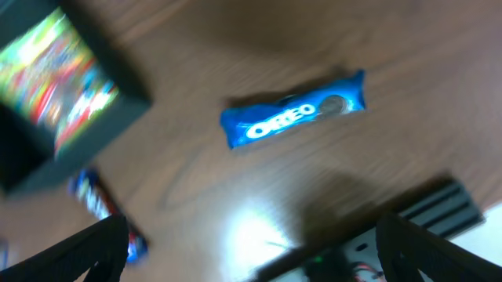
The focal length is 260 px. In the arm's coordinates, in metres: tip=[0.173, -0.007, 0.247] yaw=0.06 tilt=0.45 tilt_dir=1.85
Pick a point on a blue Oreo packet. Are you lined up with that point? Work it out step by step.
Blue Oreo packet: at (253, 122)
Spot straight below the gripper: (268, 166)
Offset right in the picture ≈ -0.017 m
Offset up in the picture ≈ 0.058 m
Picture right, in the arm's axes = (cos(yaw), sin(yaw)) = (cos(0.06), sin(0.06)) = (0.998, 0.060)
Picture up, in the arm's axes = (-sin(yaw), cos(yaw)) = (-0.060, 0.998)
Move = offset right × picture right + offset up × picture up = -0.017 × (0.998, 0.060) + 0.058 × (-0.060, 0.998) = (-0.020, 0.057) m
Goal = tip + move = (0.173, -0.007) + (-0.020, 0.057) = (0.153, 0.050) m
Length of the move = √((-0.020)² + 0.057²) = 0.060 m
Lined up (within 0.02 m)? 0.060 ≥ 0.02, so no
